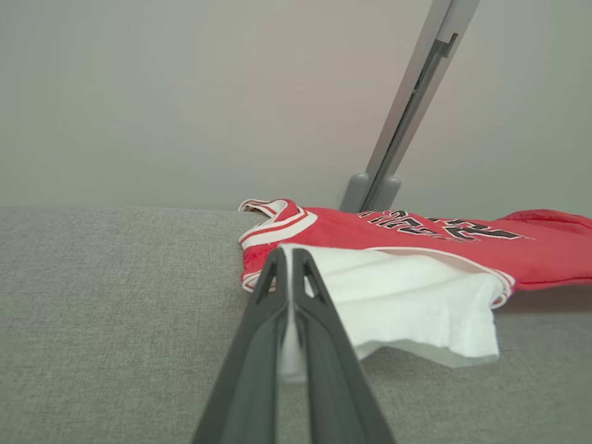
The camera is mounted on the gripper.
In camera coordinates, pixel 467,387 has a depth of 0.178 meters.
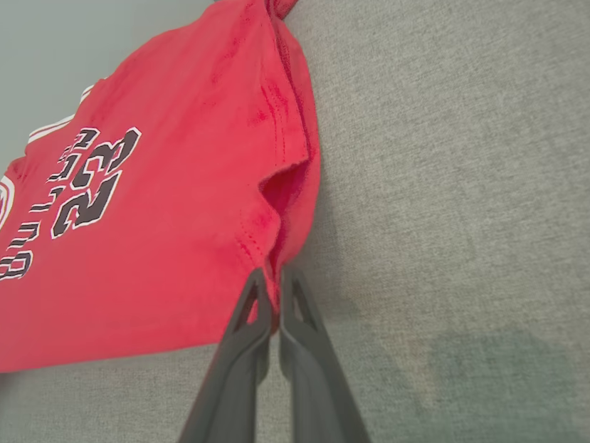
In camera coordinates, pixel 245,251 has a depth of 0.145 meters.
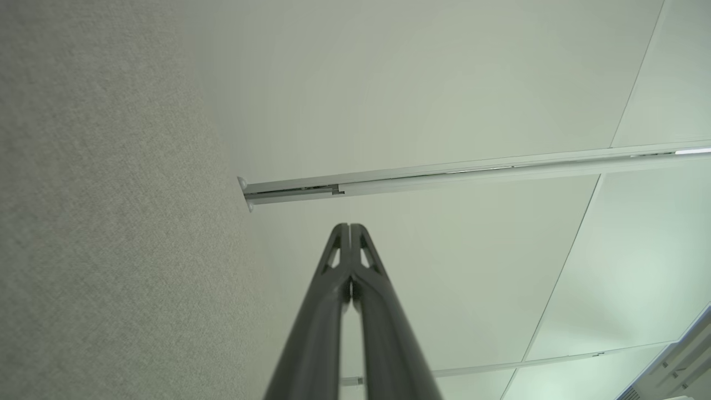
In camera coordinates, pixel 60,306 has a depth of 0.128 meters.
